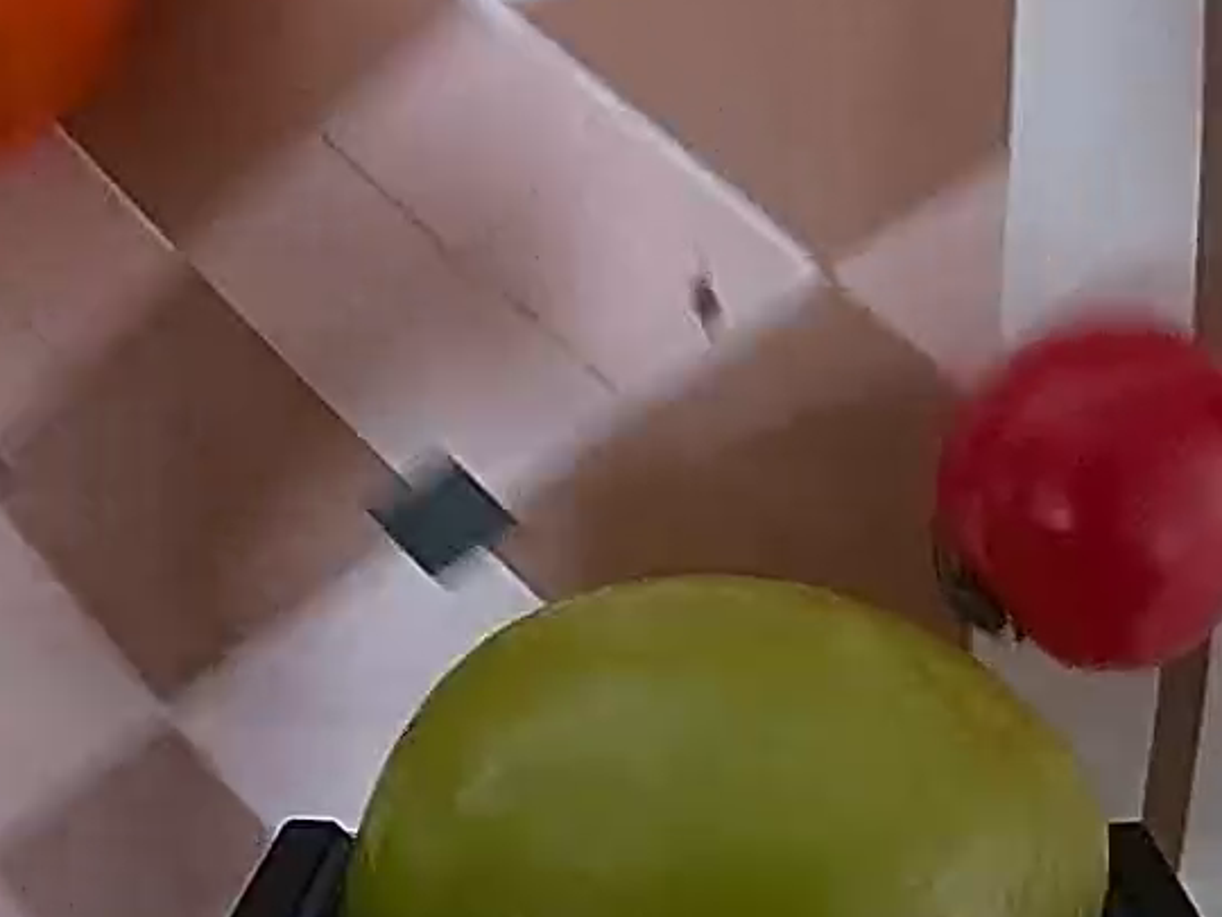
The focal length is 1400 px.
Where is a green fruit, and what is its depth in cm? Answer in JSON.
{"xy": [725, 888], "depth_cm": 9.1}
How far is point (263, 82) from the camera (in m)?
0.16
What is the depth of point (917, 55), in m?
0.14
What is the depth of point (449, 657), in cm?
15.9
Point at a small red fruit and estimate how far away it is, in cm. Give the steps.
Pixel: (1103, 490)
Edge pixels: (1012, 628), (1205, 354)
Size in the image = sqrt((1205 - 1012)^2 + (628 - 354)^2) = 335 px
Physical size: about 3.0 cm
Distance = focal length * physical size / size in the image = 1400 * 3.0 / 335 = 12.5 cm
